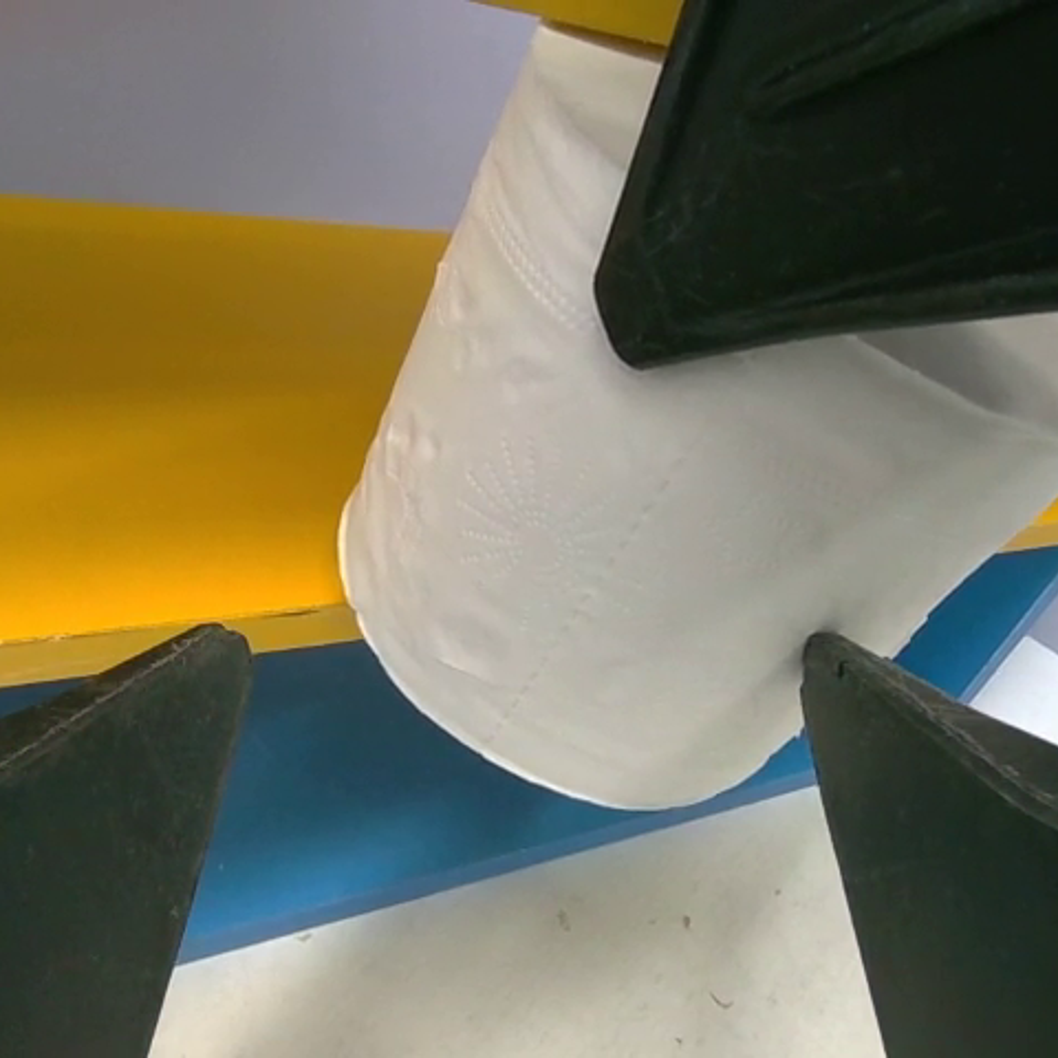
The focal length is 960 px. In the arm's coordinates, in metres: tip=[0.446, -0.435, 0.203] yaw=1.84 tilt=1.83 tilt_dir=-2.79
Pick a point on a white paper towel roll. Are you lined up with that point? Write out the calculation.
White paper towel roll: pixel (618, 527)
Going straight down, the gripper lands at: (519, 649)
Offset right in the picture ≈ 0.006 m
Offset up in the picture ≈ -0.003 m
Picture right, in the arm's axes = (cos(yaw), sin(yaw)) = (cos(1.84), sin(1.84)) = (-0.266, 0.964)
Picture up, in the arm's axes = (-sin(yaw), cos(yaw)) = (-0.964, -0.266)
Move = offset right * picture right + offset up * picture up = 0.006 * (-0.266, 0.964) + (-0.003) * (-0.964, -0.266) = (0.001, 0.007) m
New position = tip + move = (0.446, -0.435) + (0.001, 0.007) = (0.447, -0.428) m
Length of the move = sqrt(0.001^2 + 0.007^2) = 0.007 m
Lined up (within 0.02 m)? 0.007 < 0.02, so yes
